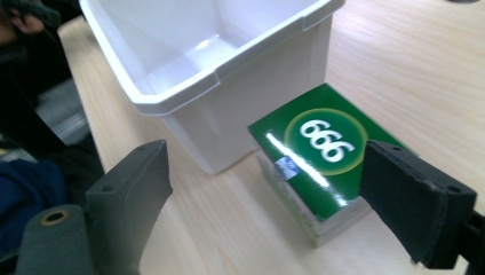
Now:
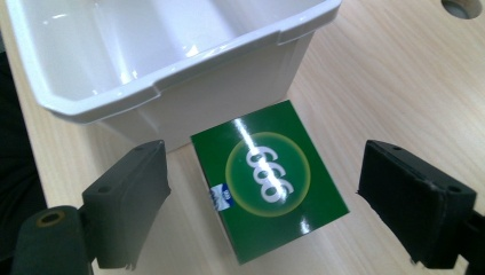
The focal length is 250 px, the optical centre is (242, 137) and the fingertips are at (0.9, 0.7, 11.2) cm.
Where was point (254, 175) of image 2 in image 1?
[312, 143]
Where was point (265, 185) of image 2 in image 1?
[325, 149]
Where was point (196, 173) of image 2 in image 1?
[256, 182]
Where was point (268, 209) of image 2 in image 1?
[333, 167]
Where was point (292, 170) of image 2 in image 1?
[346, 132]
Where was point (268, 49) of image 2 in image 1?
[296, 38]
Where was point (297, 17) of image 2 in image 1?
[314, 5]
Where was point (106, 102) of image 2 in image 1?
[180, 90]
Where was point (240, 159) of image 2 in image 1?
[296, 134]
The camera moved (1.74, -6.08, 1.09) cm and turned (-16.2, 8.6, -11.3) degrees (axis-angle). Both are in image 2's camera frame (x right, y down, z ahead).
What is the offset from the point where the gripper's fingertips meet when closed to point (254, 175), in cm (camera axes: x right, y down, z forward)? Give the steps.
Match in image 1: (312, 143)
Lens distortion: small
With the camera's turn undone = (312, 143) rotated by (16.2, -8.6, 11.3) degrees = (279, 82)
Parallax in y = 82 - 175 = -93 px
Pixels from centre = 82 - 137 = -55 px
Depth = (focal length * move down - pixels from centre * move ahead) / parallax = (250 * (-6.08) - (-55) * 1.09) / (-93) = (-1520 - (-59.95)) / (-93) = -1460.05 / (-93) = 15.7 cm
Right of the camera = (x - centre x) * depth / focal length = (254 - 242) * 15.7 / 250 = 0.8 cm
Down from the camera = (y - centre y) * depth / focal length = (175 - 137) * 15.7 / 250 = 2.4 cm
Offset = (right, down, depth) - fingertips = (0.8, 2.4, 15.7) - (0.9, 0.7, 11.2) = (-0.1, 1.7, 4.5) cm
Between the fingers? no
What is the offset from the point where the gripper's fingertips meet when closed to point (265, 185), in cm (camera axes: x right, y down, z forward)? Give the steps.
Match in image 1: (325, 149)
Lens distortion: small
With the camera's turn undone = (325, 149) rotated by (16.2, -8.6, 11.3) degrees = (289, 91)
Parallax in y = 91 - 185 = -94 px
Pixels from centre = 91 - 137 = -46 px
Depth = (focal length * move down - pixels from centre * move ahead) / parallax = (250 * (-6.08) - (-46) * 1.09) / (-94) = (-1520 - (-50.14)) / (-94) = -1469.86 / (-94) = 15.6 cm
Right of the camera = (x - centre x) * depth / focal length = (265 - 242) * 15.6 / 250 = 1.4 cm
Down from the camera = (y - centre y) * depth / focal length = (185 - 137) * 15.6 / 250 = 3.0 cm
Offset = (right, down, depth) - fingertips = (1.4, 3.0, 15.6) - (0.9, 0.7, 11.2) = (0.5, 2.3, 4.4) cm
Between the fingers? no
